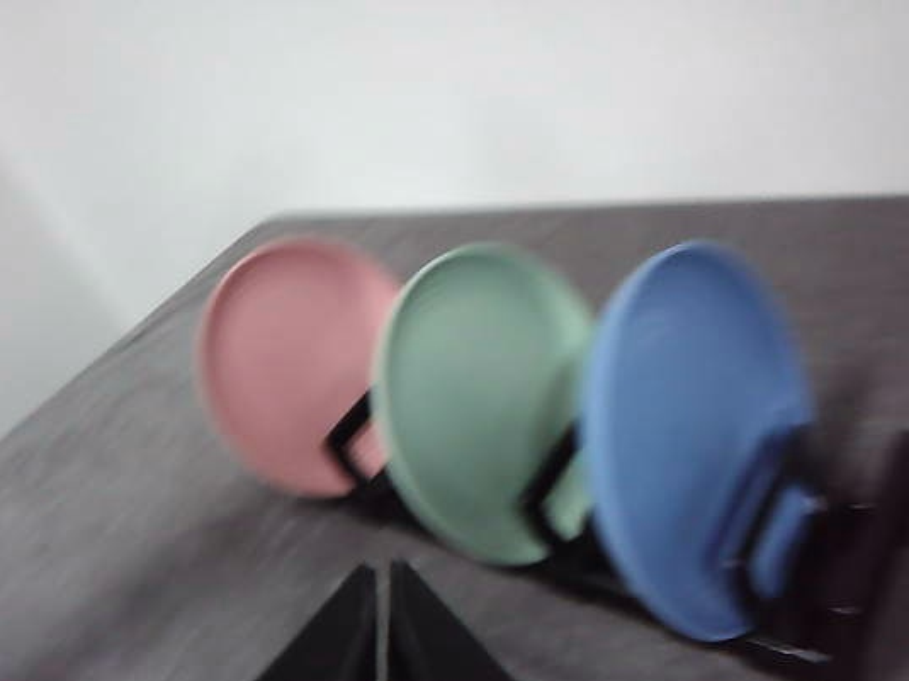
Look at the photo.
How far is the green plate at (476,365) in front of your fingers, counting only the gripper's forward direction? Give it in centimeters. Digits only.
35.9
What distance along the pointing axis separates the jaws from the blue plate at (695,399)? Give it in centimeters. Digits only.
28.6
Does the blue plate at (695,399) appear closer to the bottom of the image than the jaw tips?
no
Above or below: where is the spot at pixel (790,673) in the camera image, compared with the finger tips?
below
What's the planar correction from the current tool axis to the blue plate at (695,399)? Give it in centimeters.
17.2 to the right, 7.7 down
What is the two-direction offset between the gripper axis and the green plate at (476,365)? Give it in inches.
2.4 to the right, 3.2 down
